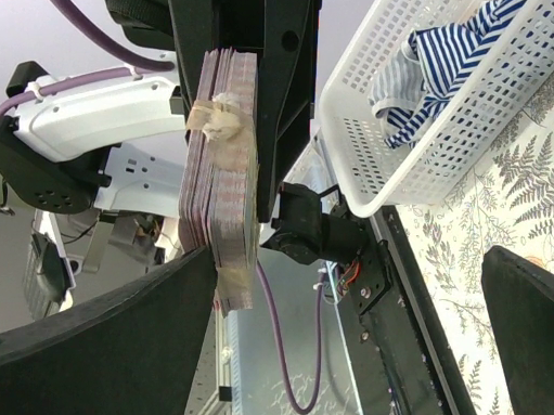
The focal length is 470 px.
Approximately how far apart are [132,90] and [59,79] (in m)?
0.081

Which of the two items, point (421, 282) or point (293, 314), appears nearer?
point (421, 282)

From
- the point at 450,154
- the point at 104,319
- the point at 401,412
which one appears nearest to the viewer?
the point at 104,319

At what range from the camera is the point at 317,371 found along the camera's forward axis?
0.668 m

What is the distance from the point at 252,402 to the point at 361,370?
33.7cm

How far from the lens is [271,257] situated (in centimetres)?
93.3

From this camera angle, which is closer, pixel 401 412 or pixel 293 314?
pixel 401 412

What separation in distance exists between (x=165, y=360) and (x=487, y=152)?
1.490 feet

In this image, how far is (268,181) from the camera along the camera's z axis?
0.671ft

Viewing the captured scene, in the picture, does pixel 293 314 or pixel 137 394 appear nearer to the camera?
pixel 137 394

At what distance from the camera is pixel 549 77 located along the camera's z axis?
425 millimetres

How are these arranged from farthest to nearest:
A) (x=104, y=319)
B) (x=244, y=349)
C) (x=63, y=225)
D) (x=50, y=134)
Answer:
(x=244, y=349) > (x=63, y=225) > (x=50, y=134) > (x=104, y=319)

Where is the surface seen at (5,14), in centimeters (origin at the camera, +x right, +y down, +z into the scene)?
(-36.7, -26.6, 69.6)

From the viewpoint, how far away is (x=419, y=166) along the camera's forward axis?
445 mm

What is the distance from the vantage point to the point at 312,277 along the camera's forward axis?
761 mm

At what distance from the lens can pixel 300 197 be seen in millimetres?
591

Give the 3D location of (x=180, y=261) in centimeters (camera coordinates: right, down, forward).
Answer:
(-2.5, 1.4, 13.0)

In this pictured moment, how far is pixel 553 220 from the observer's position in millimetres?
385

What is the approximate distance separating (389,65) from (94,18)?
0.431 meters

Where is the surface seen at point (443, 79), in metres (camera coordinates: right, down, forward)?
(0.191, -0.147, 0.513)

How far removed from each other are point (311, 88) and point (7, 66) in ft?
2.186

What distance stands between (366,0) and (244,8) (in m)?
0.567

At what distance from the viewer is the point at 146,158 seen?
51.5 cm
